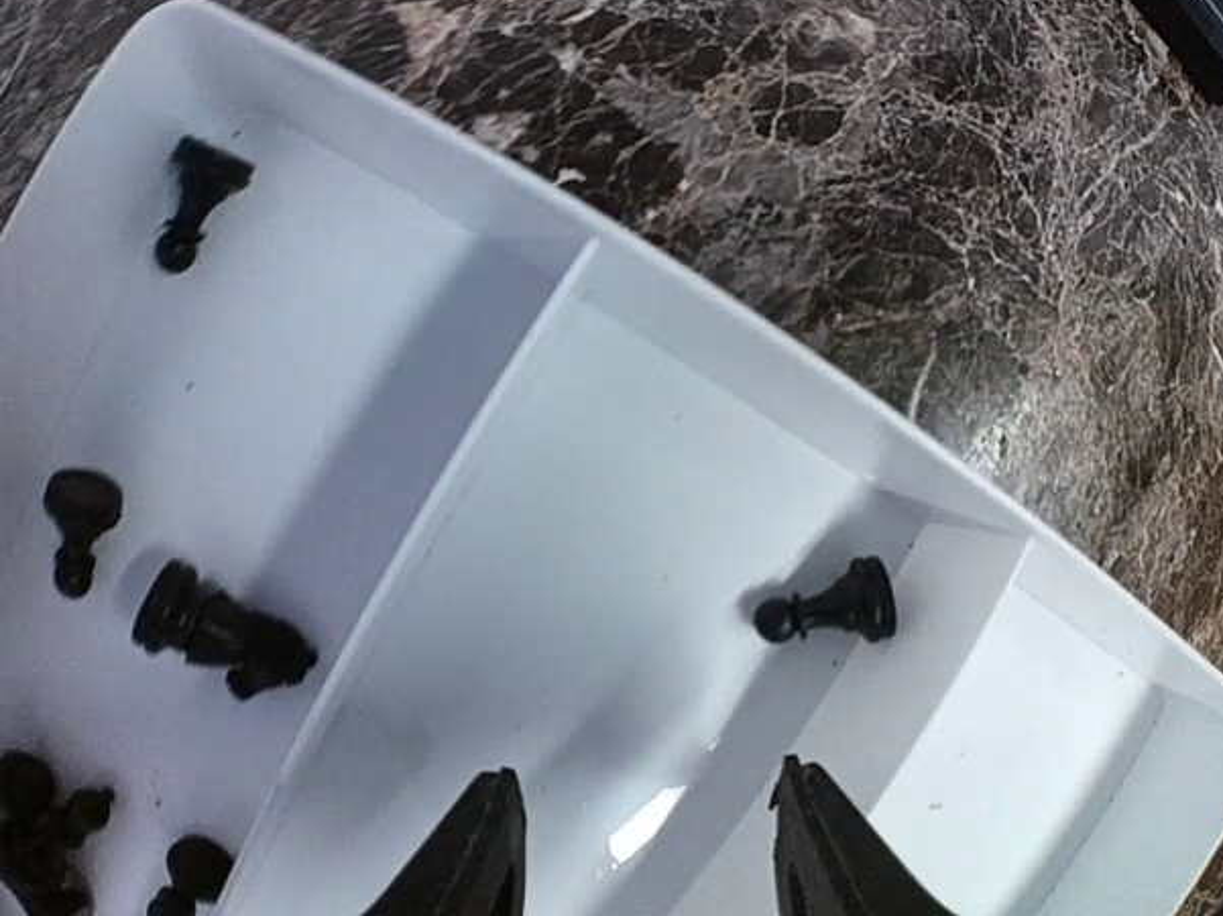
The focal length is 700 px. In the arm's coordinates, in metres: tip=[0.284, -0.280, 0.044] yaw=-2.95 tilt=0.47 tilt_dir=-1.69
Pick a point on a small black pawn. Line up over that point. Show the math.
Small black pawn: at (84, 499)
Going straight down, the gripper lands at: (627, 732)
Offset right in the image ≈ -0.099 m
Offset up in the image ≈ 0.043 m
Image right, in the arm's axes = (cos(yaw), sin(yaw)) = (cos(-2.95), sin(-2.95)) = (-0.982, -0.190)
Image up, in the arm's axes = (-sin(yaw), cos(yaw)) = (0.190, -0.982)
Move = offset right * image right + offset up * image up = -0.099 * (-0.982, -0.190) + 0.043 * (0.190, -0.982) = (0.105, -0.023) m
New position = tip + move = (0.284, -0.280) + (0.105, -0.023) = (0.389, -0.303) m
Length of the move = sqrt(0.105^2 + (-0.023)^2) = 0.107 m
Lined up before the move (within 0.02 m)? 0.107 >= 0.02, so no
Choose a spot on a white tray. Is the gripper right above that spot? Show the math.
White tray: at (440, 416)
Going straight down, the gripper lands at: (627, 732)
Offset right in the image ≈ -0.032 m
Offset up in the image ≈ 0.057 m
Image right, in the arm's axes = (cos(yaw), sin(yaw)) = (cos(-2.95), sin(-2.95)) = (-0.982, -0.190)
Image up, in the arm's axes = (-sin(yaw), cos(yaw)) = (0.190, -0.982)
Move = offset right * image right + offset up * image up = -0.032 * (-0.982, -0.190) + 0.057 * (0.190, -0.982) = (0.042, -0.050) m
New position = tip + move = (0.284, -0.280) + (0.042, -0.050) = (0.326, -0.330) m
Length of the move = sqrt(0.042^2 + (-0.050)^2) = 0.065 m
Lined up (within 0.02 m)? 0.065 >= 0.02, so no
